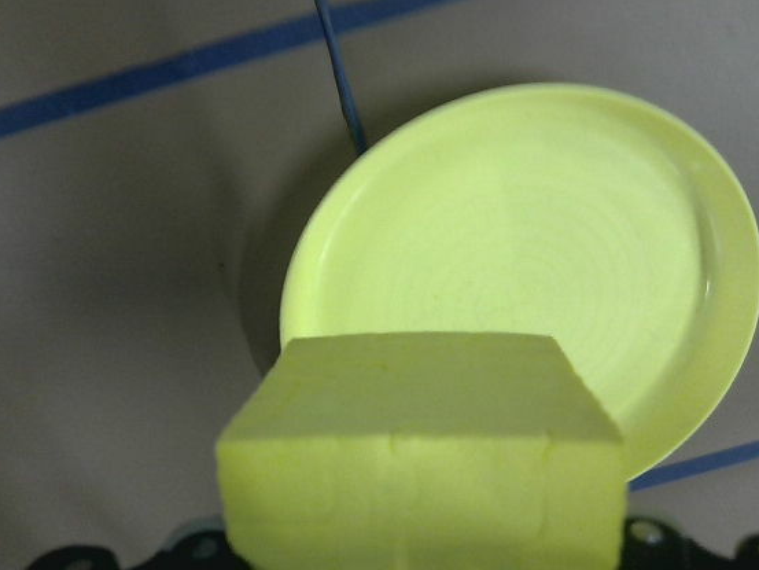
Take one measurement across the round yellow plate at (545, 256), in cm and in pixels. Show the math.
Physical size ≈ 18.7 cm
Edges: (344, 177), (753, 332)
Size in pixels = √((753 − 344)² + (332 − 177)²) = 437 px
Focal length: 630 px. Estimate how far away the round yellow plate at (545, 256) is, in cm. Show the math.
Depth = focal length × physical size ÷ size in pixels = 630 × 18.7 ÷ 437 = 27.0 cm
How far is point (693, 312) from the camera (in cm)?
27.9
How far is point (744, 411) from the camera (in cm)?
30.8
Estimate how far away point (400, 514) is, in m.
0.108
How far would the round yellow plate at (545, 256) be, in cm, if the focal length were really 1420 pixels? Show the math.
Depth = focal length × physical size ÷ size in pixels = 1420 × 18.7 ÷ 437 = 60.8 cm
